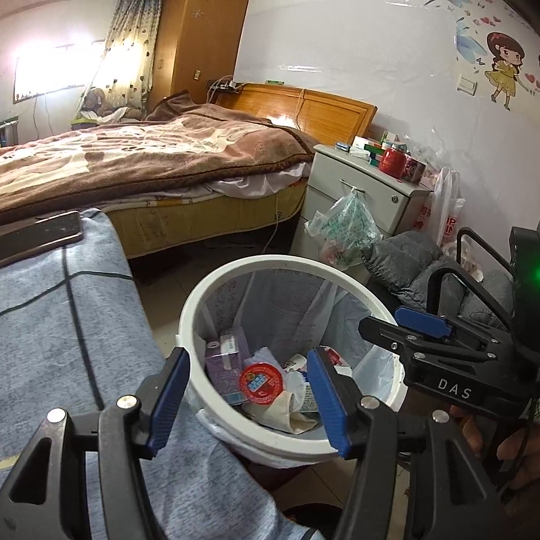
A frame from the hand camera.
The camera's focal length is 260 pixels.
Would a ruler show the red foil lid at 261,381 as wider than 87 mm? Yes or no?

No

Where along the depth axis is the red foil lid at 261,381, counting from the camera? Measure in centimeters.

26.1 cm

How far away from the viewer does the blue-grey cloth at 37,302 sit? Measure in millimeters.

204 mm

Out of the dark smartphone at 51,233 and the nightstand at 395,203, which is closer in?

The dark smartphone

